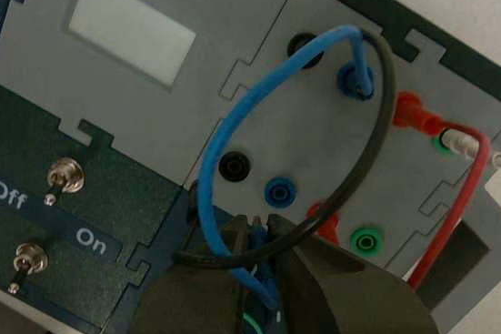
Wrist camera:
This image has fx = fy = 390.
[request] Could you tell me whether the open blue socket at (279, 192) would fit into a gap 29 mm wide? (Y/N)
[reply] Y
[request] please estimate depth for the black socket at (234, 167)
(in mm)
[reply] Roughly 170 mm
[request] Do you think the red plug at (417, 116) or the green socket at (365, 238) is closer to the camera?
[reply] The red plug
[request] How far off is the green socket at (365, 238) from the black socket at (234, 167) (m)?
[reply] Roughly 0.068 m
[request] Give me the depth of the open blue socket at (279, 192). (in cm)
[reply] Roughly 17.3 cm
